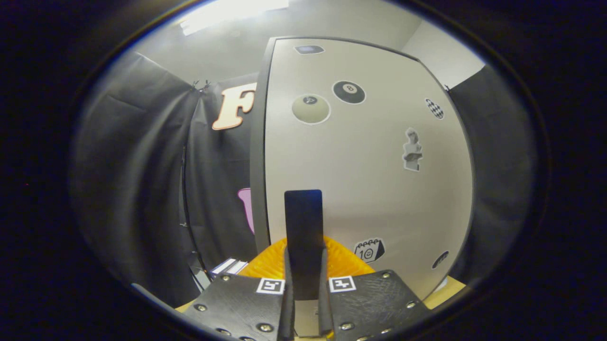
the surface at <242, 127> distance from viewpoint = 68.6cm
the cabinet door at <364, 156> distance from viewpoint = 17.0cm
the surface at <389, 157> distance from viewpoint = 17.1cm
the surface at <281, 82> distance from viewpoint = 16.9cm
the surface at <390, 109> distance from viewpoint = 17.7cm
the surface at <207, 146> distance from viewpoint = 67.8cm
